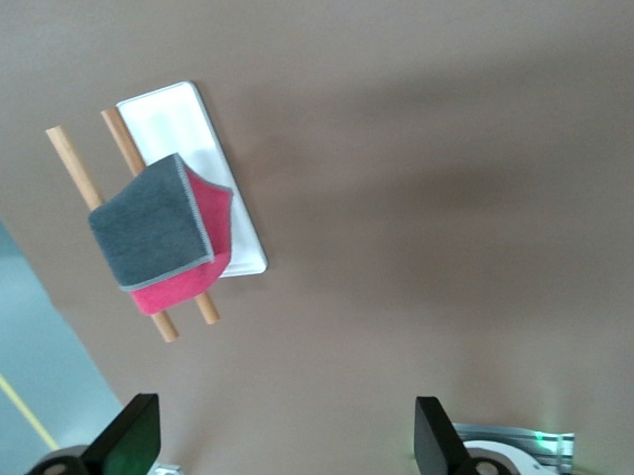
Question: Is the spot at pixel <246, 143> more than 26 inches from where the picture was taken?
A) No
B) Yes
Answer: A)

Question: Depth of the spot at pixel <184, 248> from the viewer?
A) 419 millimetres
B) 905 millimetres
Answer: A)

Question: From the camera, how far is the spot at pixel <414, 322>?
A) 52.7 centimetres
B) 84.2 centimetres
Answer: A)

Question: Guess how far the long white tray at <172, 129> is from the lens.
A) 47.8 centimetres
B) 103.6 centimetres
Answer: A)

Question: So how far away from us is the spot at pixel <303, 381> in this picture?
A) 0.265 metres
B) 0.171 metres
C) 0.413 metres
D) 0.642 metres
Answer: D)

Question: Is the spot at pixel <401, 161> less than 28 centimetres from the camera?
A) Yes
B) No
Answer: B)

